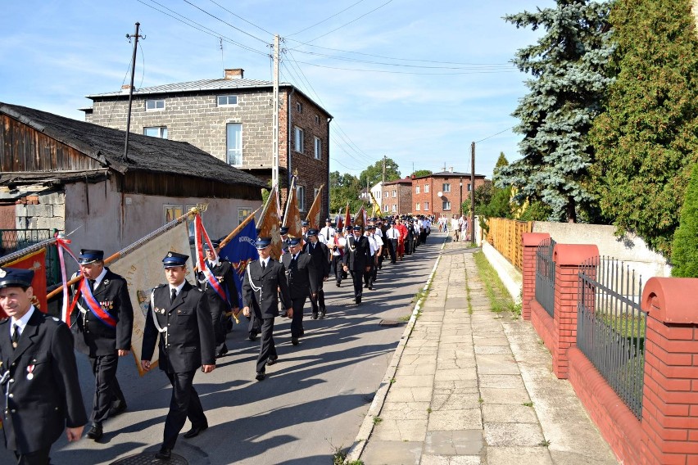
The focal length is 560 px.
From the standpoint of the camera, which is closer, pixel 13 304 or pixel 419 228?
pixel 13 304

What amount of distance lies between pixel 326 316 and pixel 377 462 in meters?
7.05

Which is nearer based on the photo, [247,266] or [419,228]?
[247,266]

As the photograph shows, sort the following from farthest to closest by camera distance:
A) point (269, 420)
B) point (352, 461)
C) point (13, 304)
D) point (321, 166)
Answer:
point (321, 166), point (269, 420), point (352, 461), point (13, 304)

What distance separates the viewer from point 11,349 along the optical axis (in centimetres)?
394

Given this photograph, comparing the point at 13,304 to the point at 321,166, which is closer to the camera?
the point at 13,304

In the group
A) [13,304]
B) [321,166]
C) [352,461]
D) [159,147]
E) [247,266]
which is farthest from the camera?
[321,166]

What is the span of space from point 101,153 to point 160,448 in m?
10.7

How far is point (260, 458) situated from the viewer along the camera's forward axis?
513 cm

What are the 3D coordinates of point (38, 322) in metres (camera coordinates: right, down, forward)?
(-2.21, 0.64, 3.99)

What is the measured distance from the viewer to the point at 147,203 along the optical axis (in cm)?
1619

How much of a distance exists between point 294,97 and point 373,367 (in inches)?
870

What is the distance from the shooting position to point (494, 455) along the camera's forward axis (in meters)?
4.87

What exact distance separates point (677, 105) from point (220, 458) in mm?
12391

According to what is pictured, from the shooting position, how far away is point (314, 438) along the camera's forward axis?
18.3ft

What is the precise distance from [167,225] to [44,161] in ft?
31.4

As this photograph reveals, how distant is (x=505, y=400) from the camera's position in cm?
625

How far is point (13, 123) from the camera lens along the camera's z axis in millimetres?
15102

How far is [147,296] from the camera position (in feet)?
23.1

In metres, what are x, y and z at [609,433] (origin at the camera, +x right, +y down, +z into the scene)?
(2.29, 1.76, 4.90)

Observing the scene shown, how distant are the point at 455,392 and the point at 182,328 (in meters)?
3.30

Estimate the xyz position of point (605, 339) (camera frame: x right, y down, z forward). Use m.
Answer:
(2.56, 1.07, 5.60)

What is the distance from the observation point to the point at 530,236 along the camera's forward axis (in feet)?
34.5
